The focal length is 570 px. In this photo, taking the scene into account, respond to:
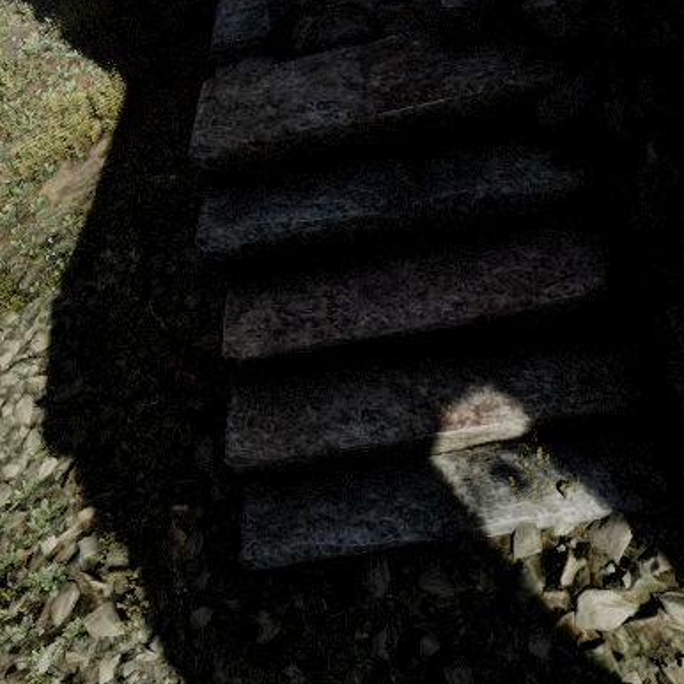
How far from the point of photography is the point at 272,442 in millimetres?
3268

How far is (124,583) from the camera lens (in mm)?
3575

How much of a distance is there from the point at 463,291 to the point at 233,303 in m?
1.42

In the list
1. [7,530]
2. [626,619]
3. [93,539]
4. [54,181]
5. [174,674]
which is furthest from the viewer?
[54,181]

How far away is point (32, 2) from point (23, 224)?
492 cm

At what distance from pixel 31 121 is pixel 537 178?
6.52 metres

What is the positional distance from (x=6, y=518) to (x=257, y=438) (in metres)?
2.16

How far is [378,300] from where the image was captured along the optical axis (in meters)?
3.33

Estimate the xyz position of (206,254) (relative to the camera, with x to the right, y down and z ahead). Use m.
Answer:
(-0.81, -0.53, 3.51)

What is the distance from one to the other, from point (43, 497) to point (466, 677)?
3151 millimetres

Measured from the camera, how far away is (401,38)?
3772 mm

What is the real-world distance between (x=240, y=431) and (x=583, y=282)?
6.97 ft

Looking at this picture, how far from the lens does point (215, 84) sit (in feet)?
13.0

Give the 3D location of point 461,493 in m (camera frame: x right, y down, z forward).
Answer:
(0.69, 0.87, 3.17)

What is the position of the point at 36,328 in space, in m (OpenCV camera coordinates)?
(-2.68, -0.11, 5.16)

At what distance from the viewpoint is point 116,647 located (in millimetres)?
3395

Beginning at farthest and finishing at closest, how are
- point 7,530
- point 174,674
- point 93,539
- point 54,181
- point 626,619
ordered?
point 54,181, point 7,530, point 93,539, point 174,674, point 626,619

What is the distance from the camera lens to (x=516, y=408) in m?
3.06

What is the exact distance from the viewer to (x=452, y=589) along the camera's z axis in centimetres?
295

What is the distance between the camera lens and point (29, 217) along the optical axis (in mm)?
6057

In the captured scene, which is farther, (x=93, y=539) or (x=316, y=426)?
(x=93, y=539)

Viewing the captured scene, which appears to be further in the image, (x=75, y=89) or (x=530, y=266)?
(x=75, y=89)

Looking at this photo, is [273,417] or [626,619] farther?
[273,417]
